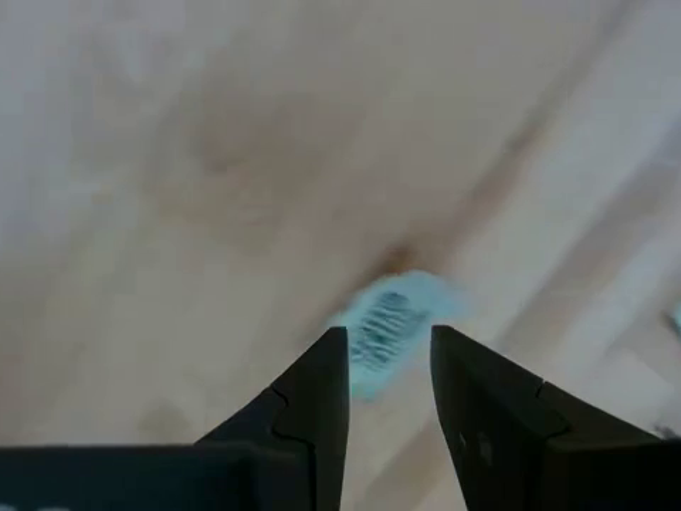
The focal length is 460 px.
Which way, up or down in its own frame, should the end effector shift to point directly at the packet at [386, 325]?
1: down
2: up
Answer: 1
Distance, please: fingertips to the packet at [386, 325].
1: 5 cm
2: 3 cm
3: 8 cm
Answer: 1
